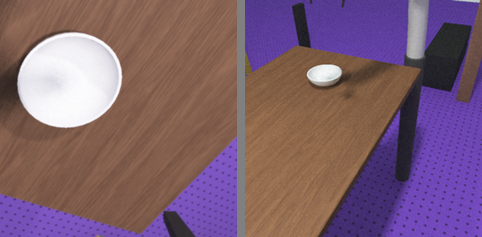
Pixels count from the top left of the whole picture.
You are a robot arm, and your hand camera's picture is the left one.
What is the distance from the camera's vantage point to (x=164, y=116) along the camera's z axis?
20.89 inches

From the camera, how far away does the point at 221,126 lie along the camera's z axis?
574 millimetres

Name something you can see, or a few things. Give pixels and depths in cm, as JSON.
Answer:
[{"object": "bowl", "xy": [69, 80], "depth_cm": 44.5}]

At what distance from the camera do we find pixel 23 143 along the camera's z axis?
0.487 m

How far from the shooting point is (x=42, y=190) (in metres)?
0.550

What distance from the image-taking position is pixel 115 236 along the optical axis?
2.004 meters

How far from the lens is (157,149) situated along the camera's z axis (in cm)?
56.7

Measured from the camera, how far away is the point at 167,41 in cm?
45.9

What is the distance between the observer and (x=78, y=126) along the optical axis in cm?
49.7
